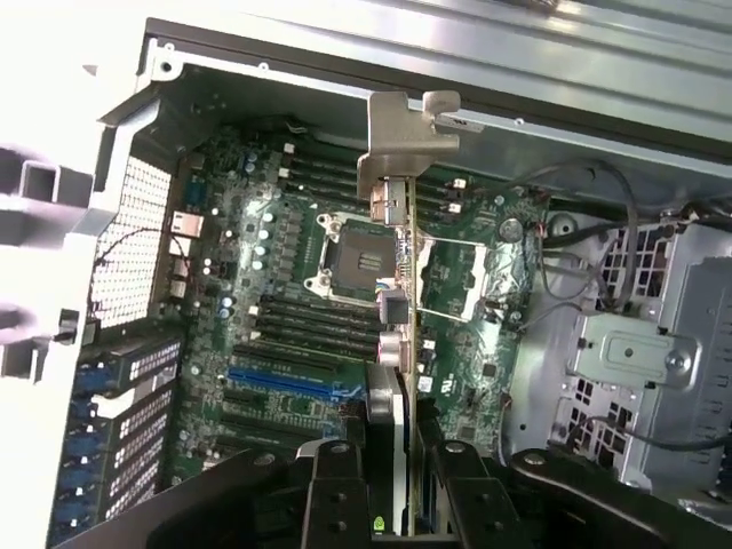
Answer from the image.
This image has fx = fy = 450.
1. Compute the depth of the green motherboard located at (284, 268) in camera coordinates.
38.4 centimetres
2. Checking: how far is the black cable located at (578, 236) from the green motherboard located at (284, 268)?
26.3 centimetres
